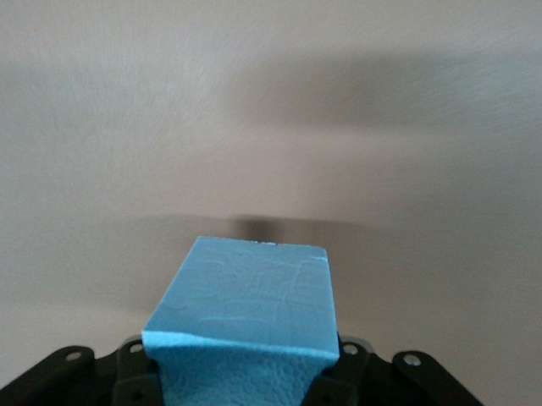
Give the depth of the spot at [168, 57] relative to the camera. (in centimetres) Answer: 15.2cm.
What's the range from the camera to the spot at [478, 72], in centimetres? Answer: 14.7cm.
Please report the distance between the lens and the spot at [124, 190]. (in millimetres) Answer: 175mm.
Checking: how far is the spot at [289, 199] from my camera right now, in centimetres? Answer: 17.1cm.
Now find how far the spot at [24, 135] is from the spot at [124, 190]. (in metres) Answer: 0.057m.
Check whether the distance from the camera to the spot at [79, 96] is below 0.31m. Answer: Yes.
